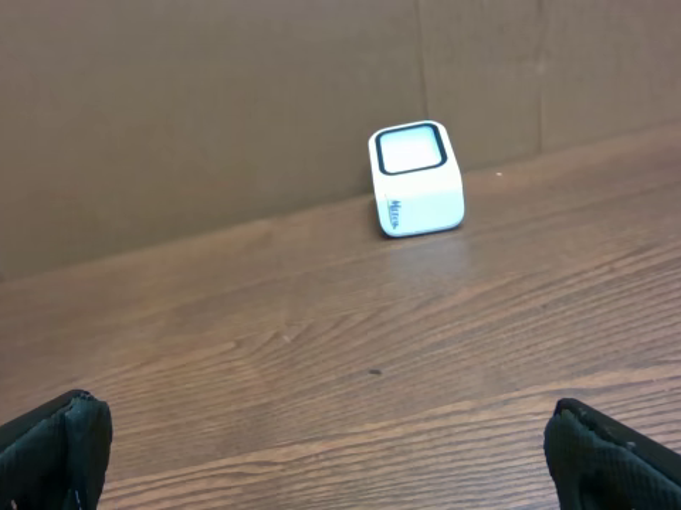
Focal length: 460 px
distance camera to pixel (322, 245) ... 20.6 inches.
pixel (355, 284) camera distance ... 17.5 inches.
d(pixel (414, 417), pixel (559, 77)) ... 19.1 inches.
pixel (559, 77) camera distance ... 22.8 inches.
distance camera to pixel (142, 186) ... 24.7 inches.
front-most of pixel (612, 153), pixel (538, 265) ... Pixel (538, 265).
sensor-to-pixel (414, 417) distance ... 11.7 inches.
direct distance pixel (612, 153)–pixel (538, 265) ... 10.8 inches.
